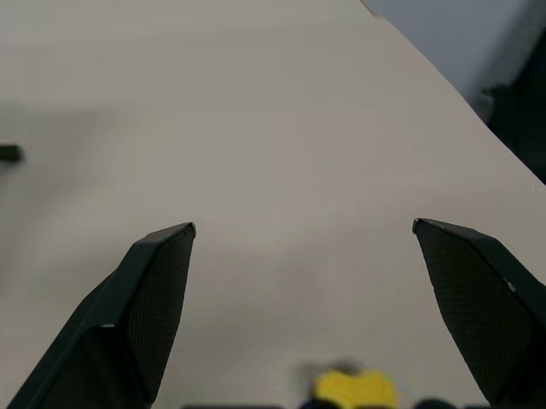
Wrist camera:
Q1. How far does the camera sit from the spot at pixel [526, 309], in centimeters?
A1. 6.1 cm

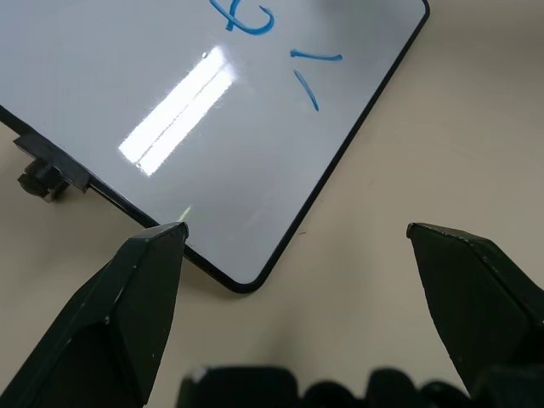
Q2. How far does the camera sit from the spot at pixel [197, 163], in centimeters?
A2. 16.7 cm

